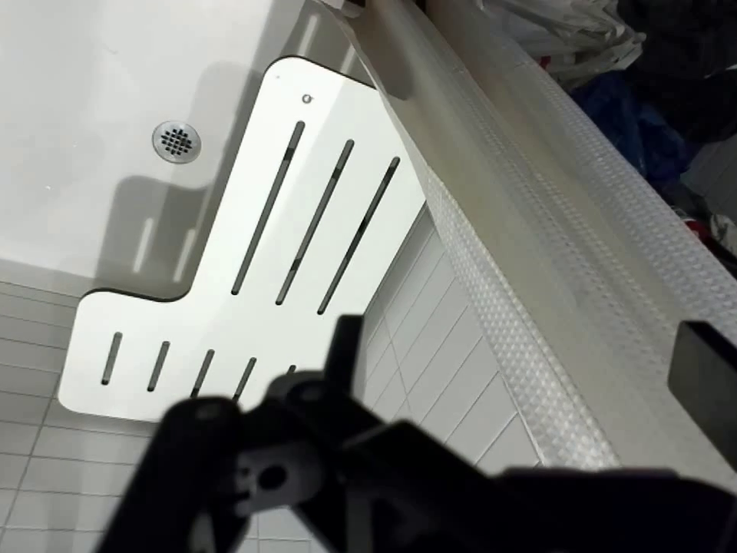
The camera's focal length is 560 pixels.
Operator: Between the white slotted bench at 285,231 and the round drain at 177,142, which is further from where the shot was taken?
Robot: That would be the round drain.
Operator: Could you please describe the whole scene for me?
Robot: The photo looks into a shower with a white slotted seat, a pale floor with a round drain, and light tiled walls. A pale, textured shower curtain hangs on the right, with a pile of dark and coloured items beyond it. Parts of a black gripper show in the foreground.
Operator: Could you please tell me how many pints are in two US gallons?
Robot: 16 US pints.
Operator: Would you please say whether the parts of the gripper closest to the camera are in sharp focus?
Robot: No, the gripper parts closest to the camera look blurry.
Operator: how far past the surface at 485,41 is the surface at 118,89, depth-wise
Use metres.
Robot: About 0.4 metres further away.
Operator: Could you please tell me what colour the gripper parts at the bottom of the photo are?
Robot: The gripper parts at the bottom are black.
